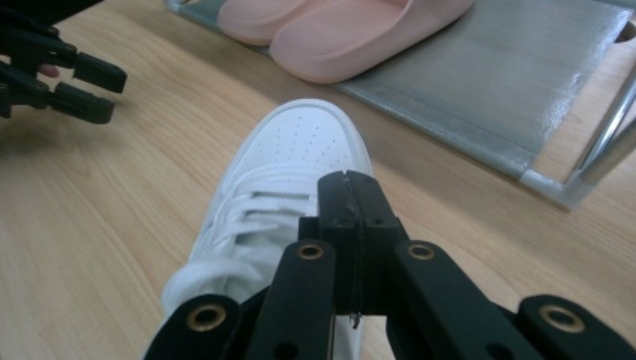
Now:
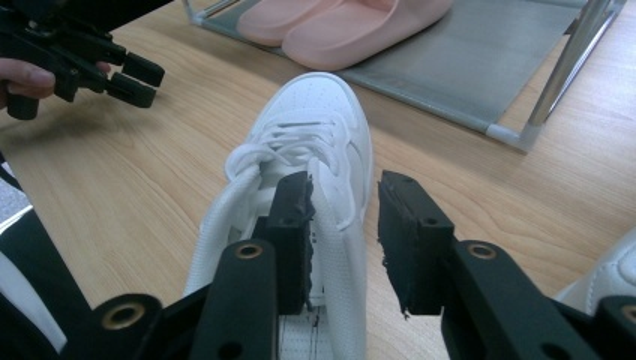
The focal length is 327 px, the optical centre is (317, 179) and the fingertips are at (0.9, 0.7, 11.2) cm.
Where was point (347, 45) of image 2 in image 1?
[348, 53]
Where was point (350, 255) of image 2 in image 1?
out of view
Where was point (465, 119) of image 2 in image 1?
[494, 160]
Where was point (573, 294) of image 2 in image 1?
out of view
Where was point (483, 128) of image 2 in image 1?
[517, 173]
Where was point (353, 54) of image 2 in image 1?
[355, 64]
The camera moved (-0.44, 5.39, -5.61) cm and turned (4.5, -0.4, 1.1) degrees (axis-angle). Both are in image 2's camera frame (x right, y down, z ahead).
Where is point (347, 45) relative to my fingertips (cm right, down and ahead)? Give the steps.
Same point in image 1: (348, 53)
Lens distortion: small
With the camera's turn undone = (348, 53) rotated by (-4.5, 0.4, -1.1) degrees = (347, 81)
Parallax in y = 81 - 45 = 36 px
Pixels from centre = 81 - 179 = -98 px
Depth = (focal length * move down - pixels from centre * move ahead) / parallax = (327 * 5.39 - (-98) * (-5.61)) / 36 = (1762.53 - 549.78) / 36 = 1212.75 / 36 = 33.7 cm
Right of the camera = (x - centre x) * depth / focal length = (347 - 317) * 33.7 / 327 = 3.1 cm
Down from the camera = (y - centre y) * depth / focal length = (45 - 179) * 33.7 / 327 = -13.8 cm
From the fingertips = (right, down, depth) - fingertips = (3.1, -13.8, 33.7) - (0.9, 0.7, 11.2) = (2.2, -14.5, 22.5) cm
Between the fingers? no
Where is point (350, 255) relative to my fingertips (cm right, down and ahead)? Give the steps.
Same point in image 1: out of view, so can't triangulate
Depth by eye ~ 12.2 cm
Right of the camera = (x - centre x) * depth / focal length = (350 - 317) * 12.2 / 327 = 1.2 cm
Down from the camera = (y - centre y) * depth / focal length = (255 - 179) * 12.2 / 327 = 2.8 cm
From the fingertips = (right, down, depth) - fingertips = (1.2, 2.8, 12.2) - (0.9, 0.7, 11.2) = (0.3, 2.1, 1.0) cm
Between the fingers? no
